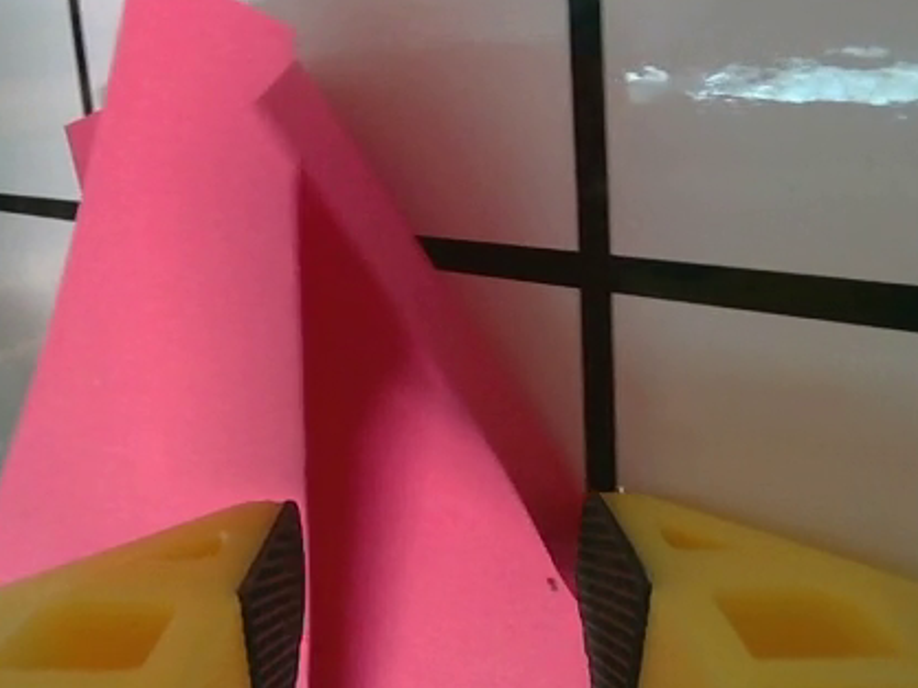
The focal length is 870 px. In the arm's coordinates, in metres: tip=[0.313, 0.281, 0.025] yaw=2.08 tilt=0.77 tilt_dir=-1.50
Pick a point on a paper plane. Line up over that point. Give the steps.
Paper plane: pixel (205, 344)
Where the gripper would land: (502, 505)
Offset right in the image ≈ -0.057 m
Offset up in the image ≈ 0.009 m
Image right, in the arm's axes = (cos(yaw), sin(yaw)) = (cos(2.08), sin(2.08)) = (-0.487, 0.873)
Image up, in the arm's axes = (-sin(yaw), cos(yaw)) = (-0.873, -0.487)
Move = offset right × image right + offset up × image up = -0.057 × (-0.487, 0.873) + 0.009 × (-0.873, -0.487) = (0.020, -0.054) m
Goal = tip + move = (0.313, 0.281) + (0.020, -0.054) = (0.333, 0.227) m
Length of the move = √(0.020² + (-0.054)²) = 0.058 m
Lined up before moving (within 0.02 m)? 0.058 ≥ 0.02, so no
